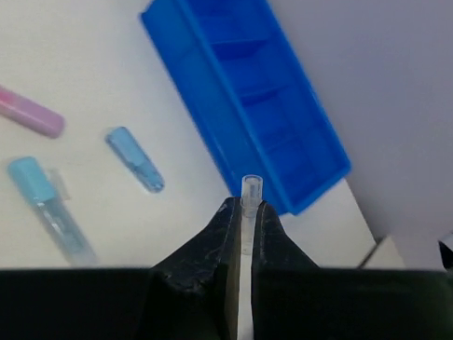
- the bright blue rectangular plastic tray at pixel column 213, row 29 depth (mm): 597
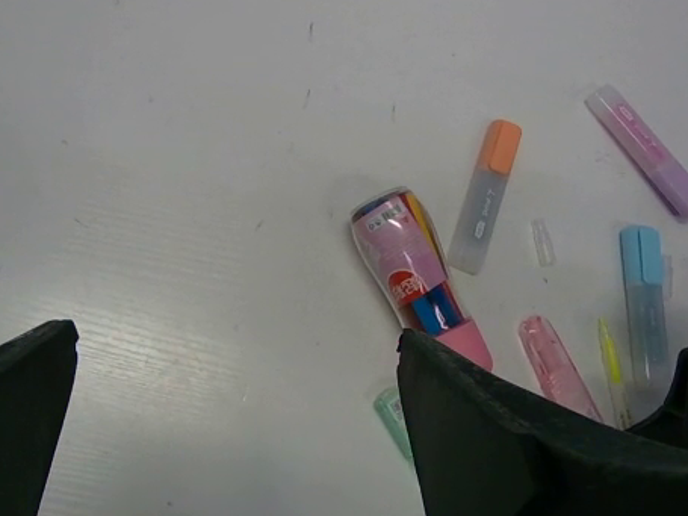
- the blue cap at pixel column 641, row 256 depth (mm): 413
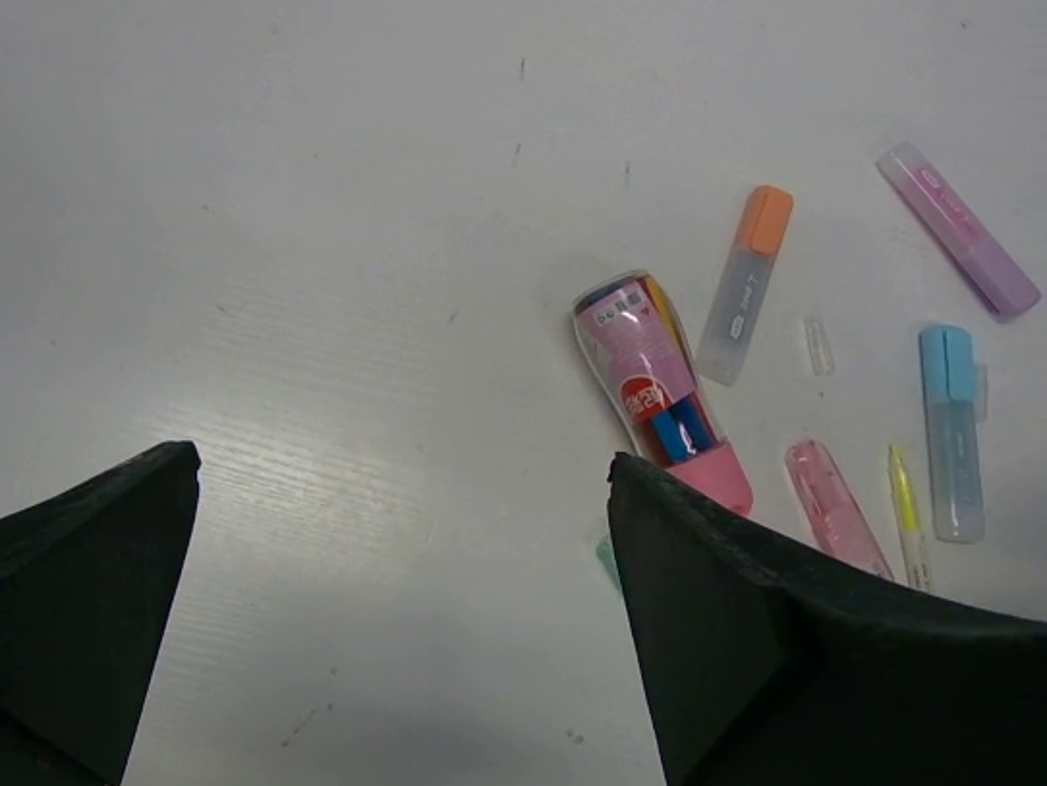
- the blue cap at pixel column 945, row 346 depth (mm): 409
